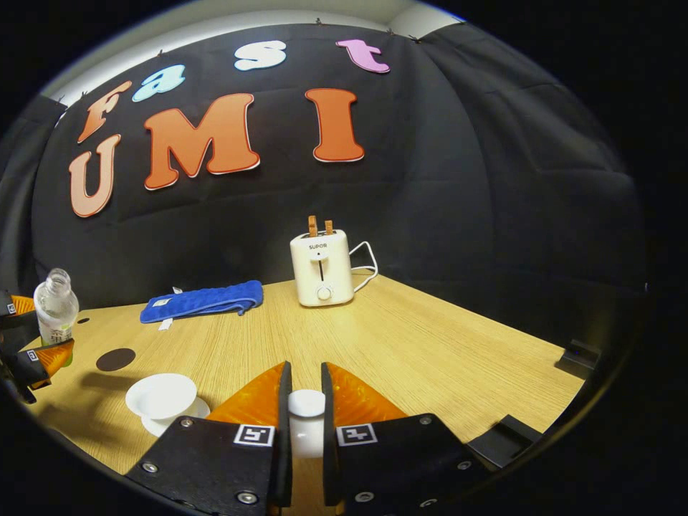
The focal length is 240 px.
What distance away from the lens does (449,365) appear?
0.236 m

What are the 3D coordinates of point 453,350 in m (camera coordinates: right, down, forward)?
(0.156, 0.138, 0.268)

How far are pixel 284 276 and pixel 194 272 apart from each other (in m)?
0.297

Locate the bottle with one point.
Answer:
[55,308]

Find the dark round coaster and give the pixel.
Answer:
[115,358]

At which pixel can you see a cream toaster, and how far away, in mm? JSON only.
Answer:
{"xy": [321, 269], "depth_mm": 477}

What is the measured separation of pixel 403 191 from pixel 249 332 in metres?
0.698

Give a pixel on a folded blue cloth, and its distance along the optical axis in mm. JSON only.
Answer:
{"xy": [197, 301], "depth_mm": 496}

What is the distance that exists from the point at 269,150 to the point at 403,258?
61.9cm

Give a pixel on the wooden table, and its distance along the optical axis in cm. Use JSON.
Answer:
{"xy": [416, 350], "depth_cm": 28.4}

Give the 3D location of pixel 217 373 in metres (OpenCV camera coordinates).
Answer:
(-0.167, 0.184, 0.245)

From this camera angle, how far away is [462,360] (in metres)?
0.241

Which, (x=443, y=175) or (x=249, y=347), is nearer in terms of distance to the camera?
(x=249, y=347)

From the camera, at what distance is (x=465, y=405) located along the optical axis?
16.0 cm

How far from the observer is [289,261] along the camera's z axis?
0.714 m

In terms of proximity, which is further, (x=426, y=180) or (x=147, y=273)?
(x=426, y=180)

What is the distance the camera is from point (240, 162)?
58.7cm

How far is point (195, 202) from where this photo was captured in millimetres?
570

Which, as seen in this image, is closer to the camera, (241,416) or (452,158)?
(241,416)

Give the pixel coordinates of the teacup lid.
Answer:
[306, 424]

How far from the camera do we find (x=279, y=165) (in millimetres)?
632

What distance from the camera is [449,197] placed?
2.291ft

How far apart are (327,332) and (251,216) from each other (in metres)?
0.463
